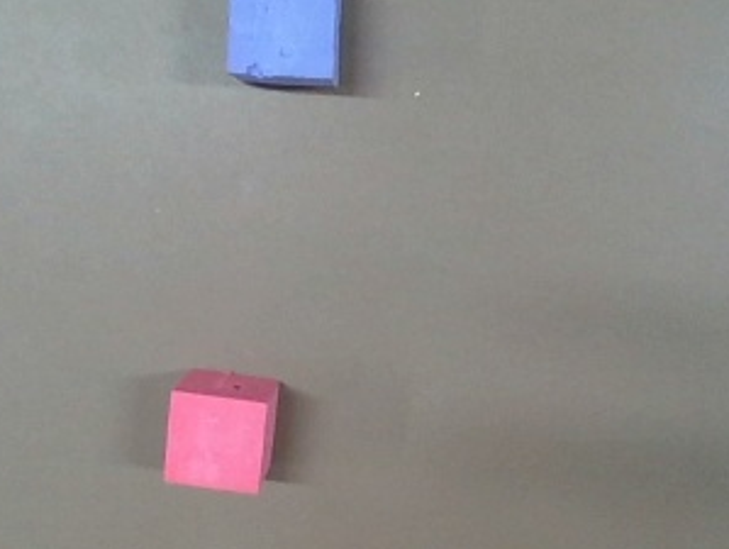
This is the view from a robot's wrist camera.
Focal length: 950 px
In this image, the depth of the spot at <252, 30> is roughly 21.5 inches.
Looking through the camera, the spot at <579, 198> is about 24.0 inches away.
As the crow flies, the spot at <376, 167> to the spot at <59, 18> is 8.7 inches.
